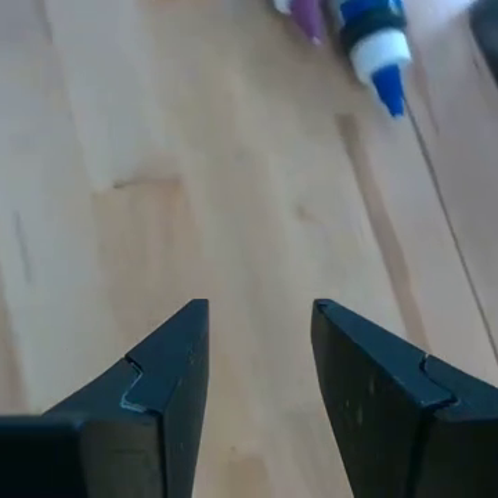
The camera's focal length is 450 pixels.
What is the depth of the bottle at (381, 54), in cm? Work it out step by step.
Physical size ~ 2.9 cm
Edges: (351, 62), (409, 47)
Size in pixels = sqrt((409 - 351)**2 + (62 - 47)**2) = 60 px
Depth = focal length * physical size / size in pixels = 450 * 2.9 / 60 = 21.8 cm
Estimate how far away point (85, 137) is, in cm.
21.7
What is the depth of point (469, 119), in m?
0.258
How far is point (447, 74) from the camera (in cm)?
26.1
